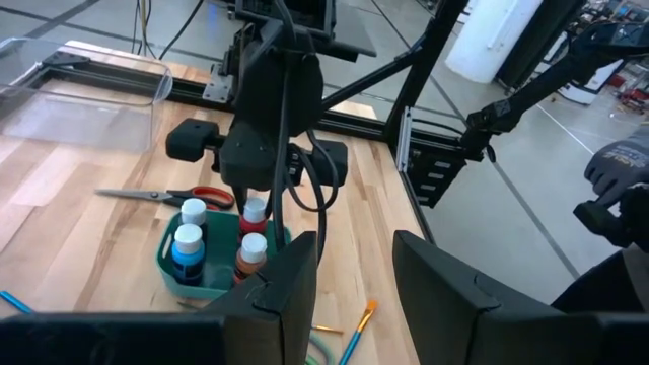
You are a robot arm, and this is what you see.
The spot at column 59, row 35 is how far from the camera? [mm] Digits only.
2484
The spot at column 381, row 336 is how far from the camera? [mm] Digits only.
436
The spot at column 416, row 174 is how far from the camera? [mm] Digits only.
886
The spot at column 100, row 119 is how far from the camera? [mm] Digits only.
513
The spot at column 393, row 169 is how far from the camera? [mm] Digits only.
744
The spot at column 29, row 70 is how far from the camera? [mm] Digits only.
611
